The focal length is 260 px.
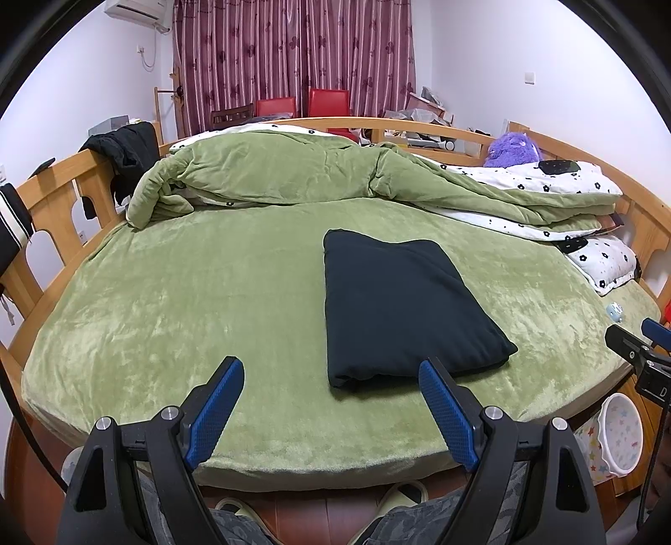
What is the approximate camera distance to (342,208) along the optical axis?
766mm

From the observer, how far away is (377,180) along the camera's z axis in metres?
0.811

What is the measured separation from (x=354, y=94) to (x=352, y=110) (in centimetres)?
18.3

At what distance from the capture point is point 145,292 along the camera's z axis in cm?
48.2

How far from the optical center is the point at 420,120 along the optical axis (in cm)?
170.0

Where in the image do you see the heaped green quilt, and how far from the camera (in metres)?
(269, 168), 0.793 metres

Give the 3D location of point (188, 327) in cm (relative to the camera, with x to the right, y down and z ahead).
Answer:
(-25.5, 6.3, 40.7)

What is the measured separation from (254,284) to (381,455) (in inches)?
15.04

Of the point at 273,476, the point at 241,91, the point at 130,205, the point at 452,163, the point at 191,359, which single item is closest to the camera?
the point at 273,476

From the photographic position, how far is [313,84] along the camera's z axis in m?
1.822

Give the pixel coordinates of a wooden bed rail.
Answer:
[55, 197]

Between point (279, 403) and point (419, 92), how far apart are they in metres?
2.892

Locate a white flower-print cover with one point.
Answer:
[558,180]

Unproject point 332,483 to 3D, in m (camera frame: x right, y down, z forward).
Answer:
(0.002, 0.265, 0.285)

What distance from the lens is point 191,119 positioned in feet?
6.125

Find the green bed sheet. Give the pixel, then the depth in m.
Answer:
(189,302), 0.458 m

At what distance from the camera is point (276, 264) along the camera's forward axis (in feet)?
1.799

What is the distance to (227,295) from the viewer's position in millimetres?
473

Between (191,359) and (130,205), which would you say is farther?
(130,205)

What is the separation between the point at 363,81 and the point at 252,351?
2.627 m

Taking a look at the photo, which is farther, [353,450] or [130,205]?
[130,205]
